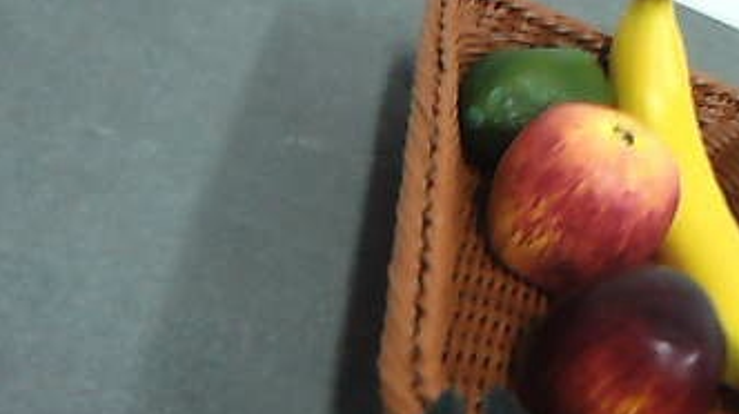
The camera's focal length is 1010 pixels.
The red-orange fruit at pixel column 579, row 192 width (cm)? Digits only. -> 6.7
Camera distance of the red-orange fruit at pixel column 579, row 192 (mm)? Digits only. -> 361
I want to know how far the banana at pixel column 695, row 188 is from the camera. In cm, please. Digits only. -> 42.6
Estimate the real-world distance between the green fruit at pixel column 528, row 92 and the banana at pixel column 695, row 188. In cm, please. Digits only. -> 8.1
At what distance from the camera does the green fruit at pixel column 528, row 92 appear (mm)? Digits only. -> 420
